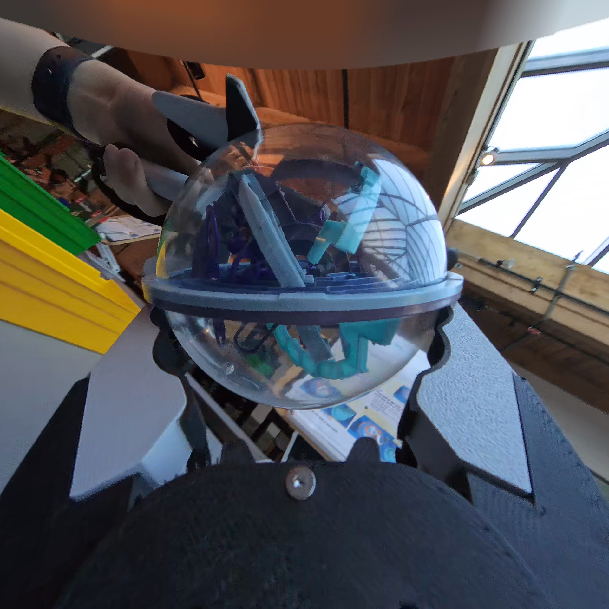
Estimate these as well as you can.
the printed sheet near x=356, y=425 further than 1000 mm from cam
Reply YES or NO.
NO.
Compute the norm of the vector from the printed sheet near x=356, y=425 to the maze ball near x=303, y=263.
Approximately 536 mm.
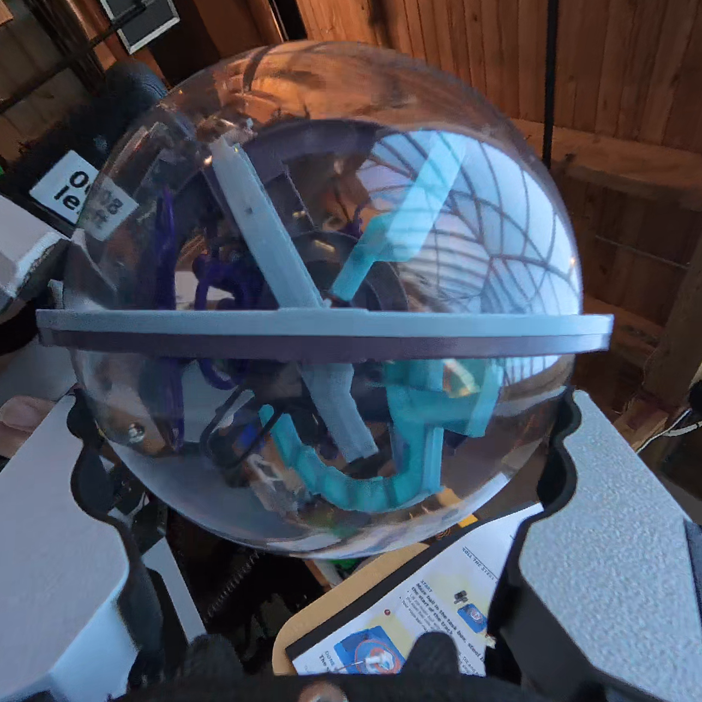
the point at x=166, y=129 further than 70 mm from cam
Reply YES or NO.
YES.
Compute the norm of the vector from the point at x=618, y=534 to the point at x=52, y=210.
Approximately 257 mm.
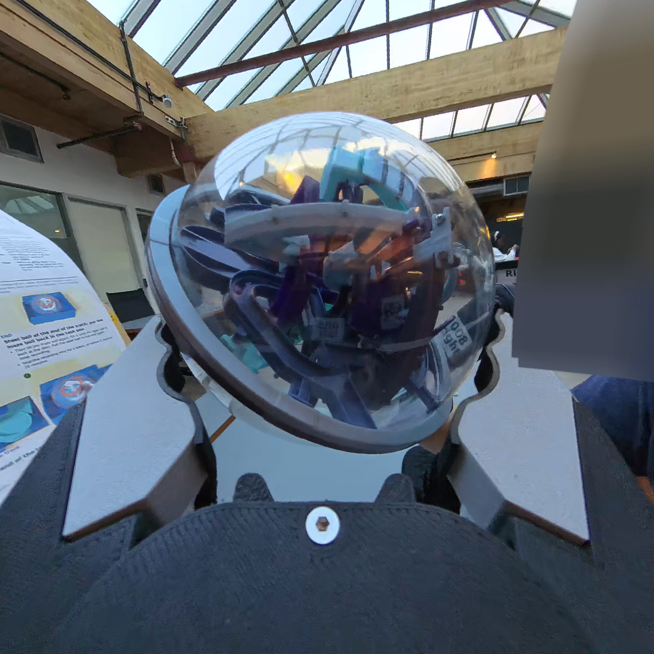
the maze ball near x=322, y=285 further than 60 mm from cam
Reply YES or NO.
YES.
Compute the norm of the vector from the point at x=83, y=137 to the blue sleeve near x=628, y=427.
Approximately 6055 mm.
